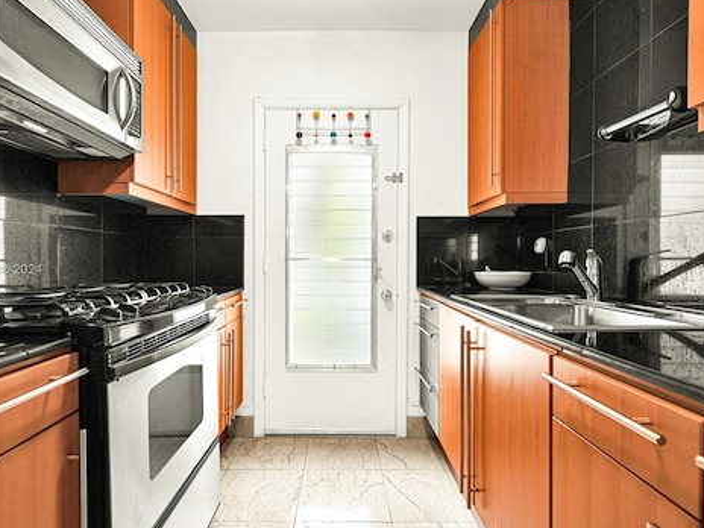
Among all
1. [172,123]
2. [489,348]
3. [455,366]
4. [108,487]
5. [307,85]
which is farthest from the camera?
[307,85]

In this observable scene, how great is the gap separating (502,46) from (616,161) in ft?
2.87

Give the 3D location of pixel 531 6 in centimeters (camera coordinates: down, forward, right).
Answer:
(-122, 274, 85)

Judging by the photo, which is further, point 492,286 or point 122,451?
point 492,286

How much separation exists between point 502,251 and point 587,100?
1167 mm

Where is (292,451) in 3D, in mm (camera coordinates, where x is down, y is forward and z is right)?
(1068, 3202, -343)

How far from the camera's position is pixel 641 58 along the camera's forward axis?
2.10 meters

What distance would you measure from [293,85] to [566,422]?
2741 millimetres

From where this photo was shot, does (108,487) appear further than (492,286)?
No

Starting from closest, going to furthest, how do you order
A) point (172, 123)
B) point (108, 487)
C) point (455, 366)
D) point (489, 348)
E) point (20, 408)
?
point (20, 408) < point (108, 487) < point (489, 348) < point (455, 366) < point (172, 123)

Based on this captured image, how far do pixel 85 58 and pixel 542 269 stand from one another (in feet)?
8.02

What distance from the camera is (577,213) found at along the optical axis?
267 cm

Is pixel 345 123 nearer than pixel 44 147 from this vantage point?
No

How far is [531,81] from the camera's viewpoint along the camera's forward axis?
276 cm

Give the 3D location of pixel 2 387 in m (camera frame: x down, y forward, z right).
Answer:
(0.22, 0.99, -0.63)

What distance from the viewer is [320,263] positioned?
3492mm

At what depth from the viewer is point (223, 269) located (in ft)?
11.4

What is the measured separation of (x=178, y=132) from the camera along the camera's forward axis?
2.98m

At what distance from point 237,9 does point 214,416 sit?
7.27 feet

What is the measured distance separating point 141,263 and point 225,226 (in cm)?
57

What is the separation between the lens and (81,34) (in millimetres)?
1808

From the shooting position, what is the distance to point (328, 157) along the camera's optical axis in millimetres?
3474

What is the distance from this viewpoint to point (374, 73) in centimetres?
348
